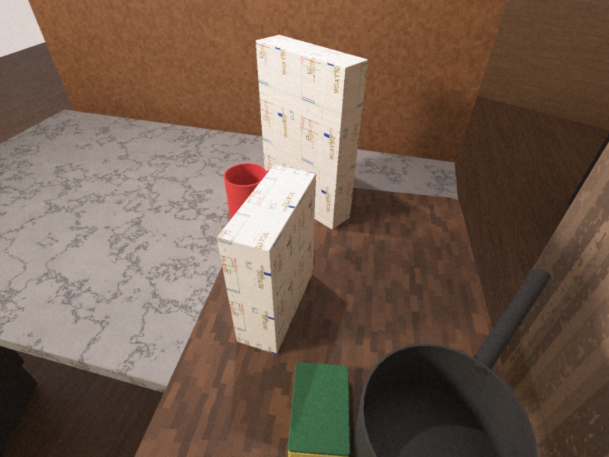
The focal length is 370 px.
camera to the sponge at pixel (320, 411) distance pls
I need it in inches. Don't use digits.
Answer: Seventeen inches
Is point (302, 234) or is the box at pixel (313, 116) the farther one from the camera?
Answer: The box at pixel (313, 116)
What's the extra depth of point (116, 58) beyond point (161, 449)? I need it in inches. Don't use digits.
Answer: Twenty-four inches
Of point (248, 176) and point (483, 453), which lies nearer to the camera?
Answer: Point (483, 453)
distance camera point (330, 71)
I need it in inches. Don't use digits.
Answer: Twenty-two inches
